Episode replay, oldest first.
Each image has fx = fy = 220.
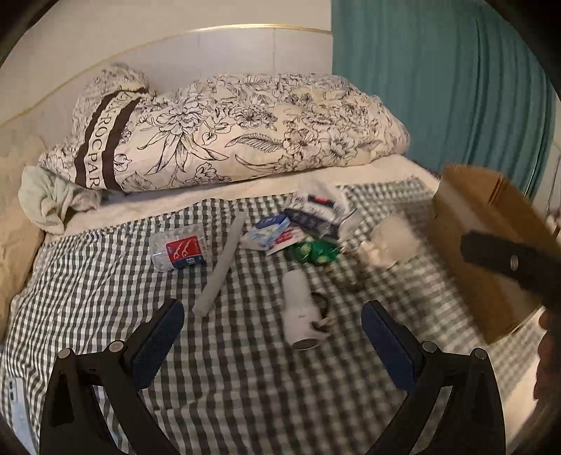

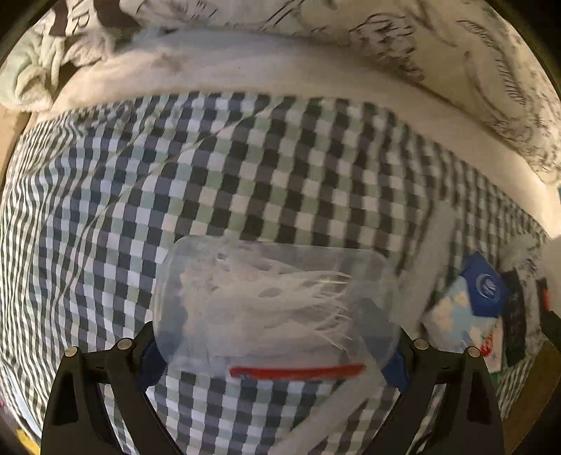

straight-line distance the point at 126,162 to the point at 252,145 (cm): 9.2
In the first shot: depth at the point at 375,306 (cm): 9.5
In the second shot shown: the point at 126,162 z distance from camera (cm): 12.1
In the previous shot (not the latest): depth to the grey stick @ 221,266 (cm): 31.7
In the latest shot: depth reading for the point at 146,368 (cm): 6.0
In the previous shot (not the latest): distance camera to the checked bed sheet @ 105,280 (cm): 28.8
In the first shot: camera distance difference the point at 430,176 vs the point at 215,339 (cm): 30.9
